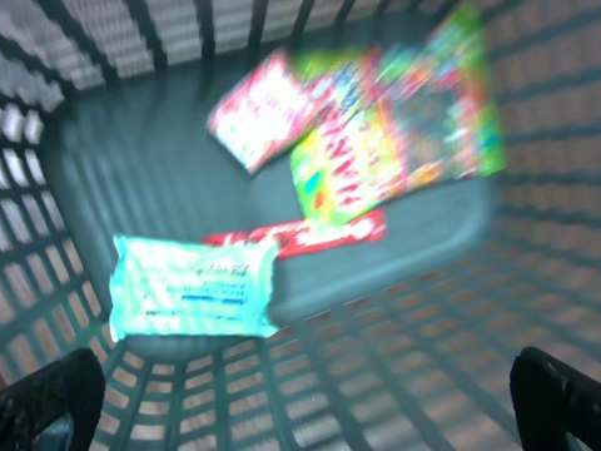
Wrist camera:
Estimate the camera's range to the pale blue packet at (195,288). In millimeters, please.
Roughly 320mm
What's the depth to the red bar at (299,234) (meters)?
Roughly 0.340m
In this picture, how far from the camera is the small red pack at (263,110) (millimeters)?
Roughly 306mm
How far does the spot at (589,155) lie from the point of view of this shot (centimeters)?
Roughly 26.1cm
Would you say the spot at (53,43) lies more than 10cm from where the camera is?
Yep
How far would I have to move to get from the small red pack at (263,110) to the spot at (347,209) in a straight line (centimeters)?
Roughly 10.2cm
